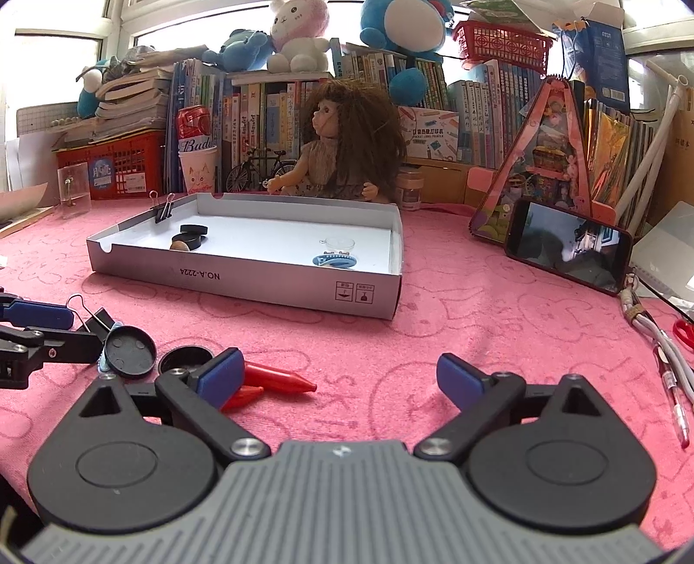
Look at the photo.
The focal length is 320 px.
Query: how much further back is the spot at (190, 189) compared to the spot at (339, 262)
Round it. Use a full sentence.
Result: The spot at (190, 189) sits deeper in the scene than the spot at (339, 262), by 27 cm.
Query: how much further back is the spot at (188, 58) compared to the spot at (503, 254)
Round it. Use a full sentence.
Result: The spot at (188, 58) sits deeper in the scene than the spot at (503, 254), by 15 cm.
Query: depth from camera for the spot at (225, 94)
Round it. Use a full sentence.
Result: Measured from the camera, the spot at (225, 94) is 56 cm away.
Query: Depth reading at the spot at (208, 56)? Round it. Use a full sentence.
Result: From the lens, the spot at (208, 56) is about 55 cm away.
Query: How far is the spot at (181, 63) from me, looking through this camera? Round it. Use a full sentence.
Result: Measured from the camera, the spot at (181, 63) is 50 cm away.
